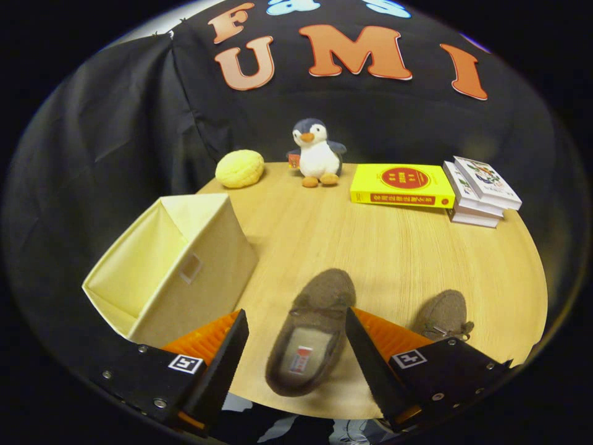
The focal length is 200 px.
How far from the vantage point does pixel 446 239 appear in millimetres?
343

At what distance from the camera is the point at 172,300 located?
7.22 inches

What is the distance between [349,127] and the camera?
25.16 inches

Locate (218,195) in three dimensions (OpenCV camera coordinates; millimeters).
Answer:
(-117, -47, 289)

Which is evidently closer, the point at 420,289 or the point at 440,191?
the point at 420,289

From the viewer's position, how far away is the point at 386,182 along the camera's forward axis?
1.522 feet

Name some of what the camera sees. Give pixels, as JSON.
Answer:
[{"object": "brown slipper", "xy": [311, 334]}]

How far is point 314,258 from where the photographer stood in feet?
1.240

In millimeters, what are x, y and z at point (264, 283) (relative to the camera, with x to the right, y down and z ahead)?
(-58, 127, 349)

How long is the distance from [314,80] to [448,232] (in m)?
0.692

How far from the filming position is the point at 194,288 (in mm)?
222

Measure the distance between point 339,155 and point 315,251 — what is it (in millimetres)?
350

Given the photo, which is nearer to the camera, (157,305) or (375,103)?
(157,305)

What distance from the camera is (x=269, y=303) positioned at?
0.314m

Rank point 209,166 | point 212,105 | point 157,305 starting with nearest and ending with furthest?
point 157,305 → point 212,105 → point 209,166

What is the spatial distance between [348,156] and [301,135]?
0.938 ft

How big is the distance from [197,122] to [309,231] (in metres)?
0.970

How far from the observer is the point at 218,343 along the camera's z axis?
3.41 inches
